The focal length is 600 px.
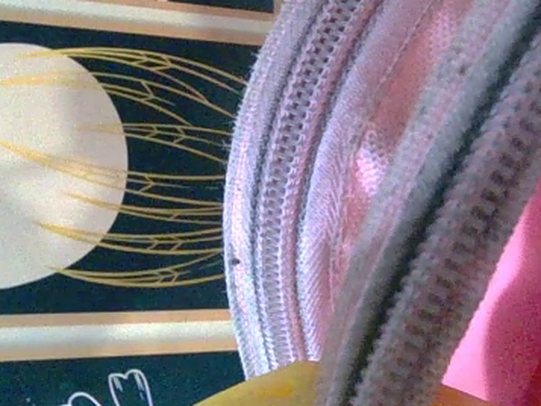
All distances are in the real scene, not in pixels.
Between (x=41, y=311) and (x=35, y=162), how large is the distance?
5.92 inches

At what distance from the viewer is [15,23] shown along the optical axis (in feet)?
2.164

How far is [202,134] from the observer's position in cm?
67.8

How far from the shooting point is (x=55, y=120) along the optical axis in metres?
0.649

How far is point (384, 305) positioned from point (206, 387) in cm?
59.8

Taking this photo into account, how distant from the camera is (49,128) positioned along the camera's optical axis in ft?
2.119

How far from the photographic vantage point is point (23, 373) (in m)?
0.594

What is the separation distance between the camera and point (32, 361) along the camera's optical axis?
59.7cm

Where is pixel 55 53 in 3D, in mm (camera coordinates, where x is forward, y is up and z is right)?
(663, 162, -231)

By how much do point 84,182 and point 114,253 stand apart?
0.266ft

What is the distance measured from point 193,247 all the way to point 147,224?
53 millimetres

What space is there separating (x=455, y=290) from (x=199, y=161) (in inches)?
24.64

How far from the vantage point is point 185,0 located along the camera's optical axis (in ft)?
2.321

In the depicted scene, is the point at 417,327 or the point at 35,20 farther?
the point at 35,20

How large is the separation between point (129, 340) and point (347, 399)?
0.585m

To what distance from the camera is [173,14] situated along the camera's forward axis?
70.0 centimetres

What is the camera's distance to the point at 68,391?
0.598 meters

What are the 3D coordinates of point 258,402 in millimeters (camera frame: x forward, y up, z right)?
(79, -26, -1)

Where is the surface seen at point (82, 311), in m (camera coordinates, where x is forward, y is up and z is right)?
(0.616, -0.107, -0.184)

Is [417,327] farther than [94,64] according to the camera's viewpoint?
No
